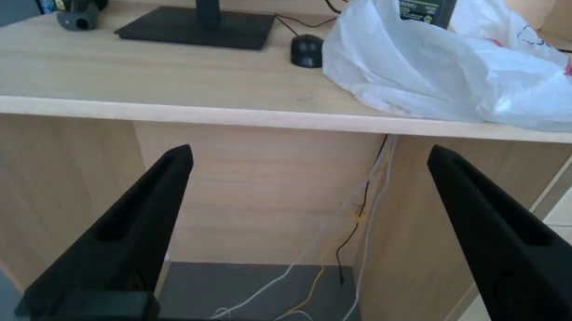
<question>Quick one: depth of the spot at (417, 42), in centimetres? A rough figure will do.</question>
<answer>28 cm</answer>
<question>Quick one: depth of the spot at (329, 237), in centimetres? A rough figure will do.</question>
<answer>111 cm</answer>
<question>Quick one: depth of the spot at (485, 123), in centimetres? A rough figure will do.</question>
<answer>31 cm</answer>
<question>Quick one: depth of the spot at (505, 21), in centimetres? A rough figure will do.</question>
<answer>43 cm</answer>
<question>Quick one: depth of the mouse at pixel (306, 50), in centimetres? A rough figure will do.</question>
<answer>42 cm</answer>
<question>Quick one: depth of the spot at (510, 30), in centimetres? A rough figure will do.</question>
<answer>42 cm</answer>
<question>is the spot at (327, 64) behind the spot at (442, 228) depth-wise
Answer yes or no.</question>
<answer>No</answer>
